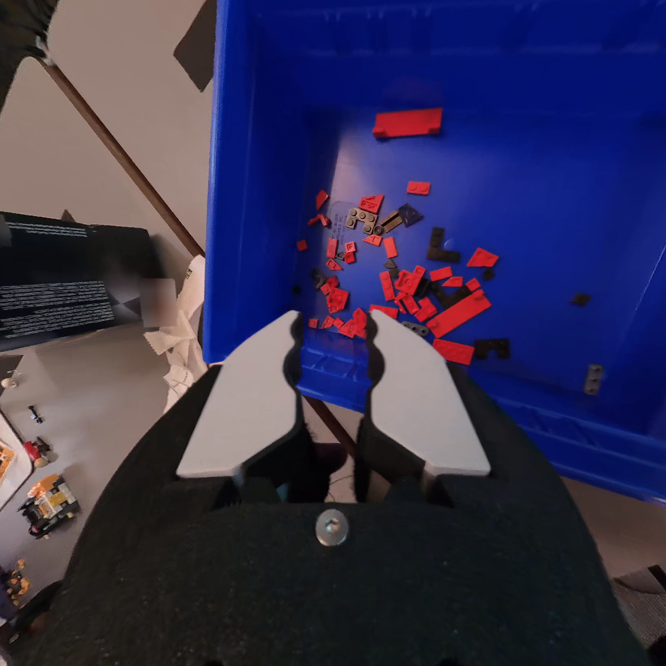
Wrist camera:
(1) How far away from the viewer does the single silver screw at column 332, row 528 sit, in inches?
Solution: 2.1 inches.
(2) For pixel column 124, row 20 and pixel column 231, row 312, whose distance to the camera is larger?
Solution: Pixel column 124, row 20.
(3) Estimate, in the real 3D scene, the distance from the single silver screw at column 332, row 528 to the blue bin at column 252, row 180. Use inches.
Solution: 7.9 inches.
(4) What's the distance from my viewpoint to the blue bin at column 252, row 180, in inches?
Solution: 7.3 inches.
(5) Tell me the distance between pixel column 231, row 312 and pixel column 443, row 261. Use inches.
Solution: 6.6 inches.
